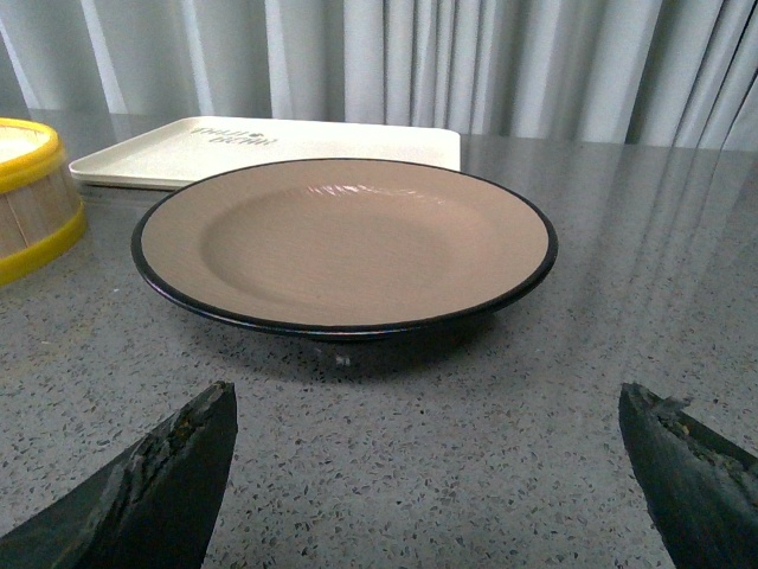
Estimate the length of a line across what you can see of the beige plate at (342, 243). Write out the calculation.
Real size ~ 20.0 cm
Opposite edges: (132, 250), (557, 250)
Size in the image = 557 - 132 = 425 px
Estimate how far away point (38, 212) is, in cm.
29.9
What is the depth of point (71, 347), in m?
0.235
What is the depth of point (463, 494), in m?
0.166
